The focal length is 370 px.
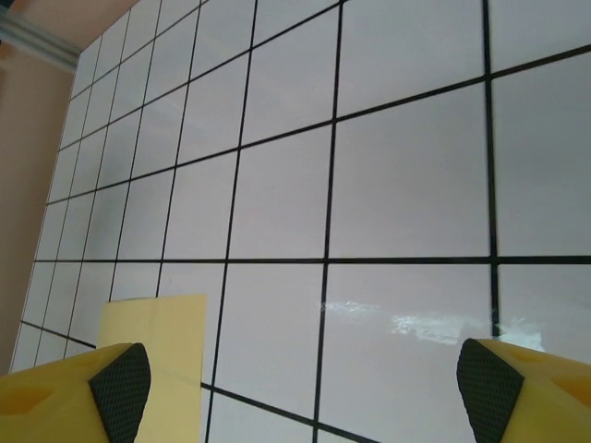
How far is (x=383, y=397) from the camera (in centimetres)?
19.8

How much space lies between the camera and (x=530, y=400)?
6.5 centimetres

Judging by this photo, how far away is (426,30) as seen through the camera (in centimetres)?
22.7

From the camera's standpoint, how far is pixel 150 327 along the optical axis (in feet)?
1.17

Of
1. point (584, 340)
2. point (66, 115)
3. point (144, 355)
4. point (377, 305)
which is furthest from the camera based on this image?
point (66, 115)

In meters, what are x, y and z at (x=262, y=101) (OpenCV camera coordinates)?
(-0.028, -0.108, 0.315)

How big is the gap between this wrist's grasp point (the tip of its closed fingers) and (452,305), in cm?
12.2

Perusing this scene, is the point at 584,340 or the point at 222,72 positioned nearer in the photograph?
the point at 584,340

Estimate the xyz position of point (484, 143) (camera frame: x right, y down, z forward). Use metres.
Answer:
(0.100, -0.043, 0.191)

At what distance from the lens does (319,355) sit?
0.752 ft

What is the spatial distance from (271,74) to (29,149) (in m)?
0.57

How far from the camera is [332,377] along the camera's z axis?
0.722 feet

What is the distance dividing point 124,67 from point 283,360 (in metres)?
0.50

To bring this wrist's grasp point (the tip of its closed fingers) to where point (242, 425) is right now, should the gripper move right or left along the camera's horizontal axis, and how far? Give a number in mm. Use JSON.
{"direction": "left", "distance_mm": 40}

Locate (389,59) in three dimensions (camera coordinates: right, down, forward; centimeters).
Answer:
(6.2, -11.0, 24.0)

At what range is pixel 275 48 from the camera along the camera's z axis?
0.32m

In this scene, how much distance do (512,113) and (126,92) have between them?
49.5cm

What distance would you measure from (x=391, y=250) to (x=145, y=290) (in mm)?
271

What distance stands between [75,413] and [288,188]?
0.22m

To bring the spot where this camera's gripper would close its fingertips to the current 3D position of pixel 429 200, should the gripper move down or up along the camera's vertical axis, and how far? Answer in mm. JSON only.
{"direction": "up", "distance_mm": 48}

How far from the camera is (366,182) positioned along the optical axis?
0.764 feet

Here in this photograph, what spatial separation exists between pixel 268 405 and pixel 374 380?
8.4cm

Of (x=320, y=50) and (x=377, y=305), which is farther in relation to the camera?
(x=320, y=50)

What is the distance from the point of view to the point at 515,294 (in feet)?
0.56

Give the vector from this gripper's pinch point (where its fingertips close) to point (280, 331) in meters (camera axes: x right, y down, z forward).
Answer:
(-0.012, 0.039, 0.159)

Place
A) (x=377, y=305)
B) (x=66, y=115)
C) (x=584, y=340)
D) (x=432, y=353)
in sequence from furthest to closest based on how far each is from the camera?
(x=66, y=115), (x=377, y=305), (x=432, y=353), (x=584, y=340)

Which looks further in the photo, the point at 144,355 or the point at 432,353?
the point at 432,353
